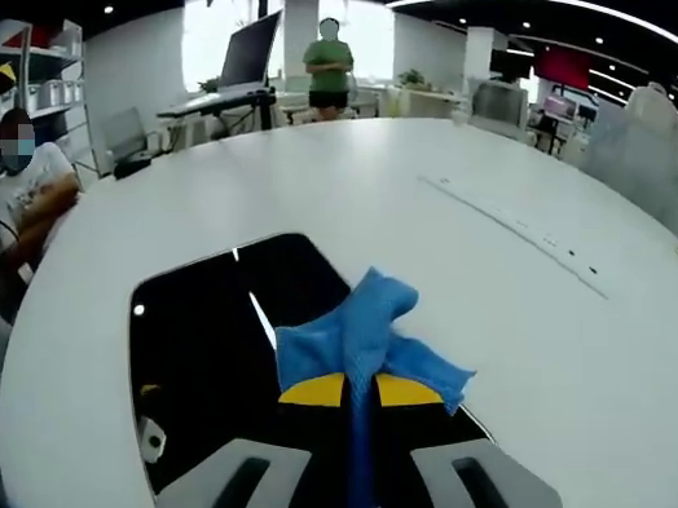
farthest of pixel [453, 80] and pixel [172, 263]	pixel [453, 80]
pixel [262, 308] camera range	6.6 in
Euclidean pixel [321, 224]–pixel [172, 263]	5.7 in
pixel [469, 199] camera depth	12.2 in
